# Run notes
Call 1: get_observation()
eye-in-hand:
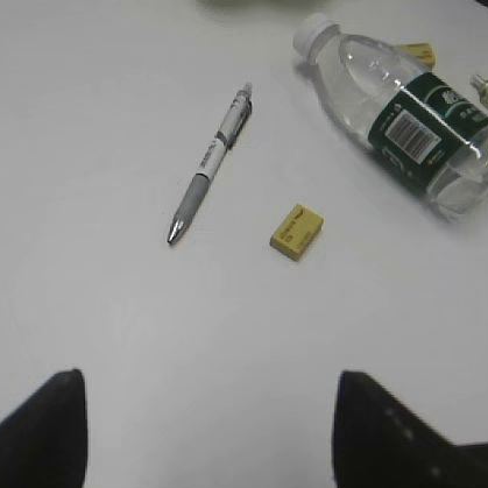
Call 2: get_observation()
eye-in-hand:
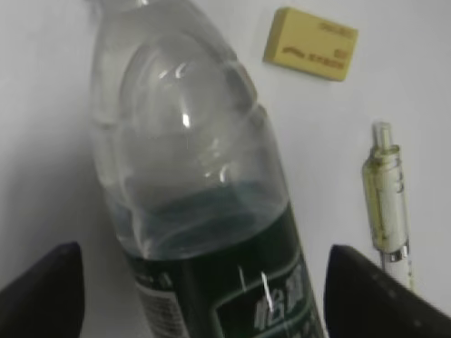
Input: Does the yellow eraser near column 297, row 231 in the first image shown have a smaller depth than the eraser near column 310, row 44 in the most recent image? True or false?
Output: False
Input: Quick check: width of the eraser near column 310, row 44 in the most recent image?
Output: 2.0 cm
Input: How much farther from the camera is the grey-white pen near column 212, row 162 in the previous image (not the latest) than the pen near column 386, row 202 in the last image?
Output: 20.6 cm
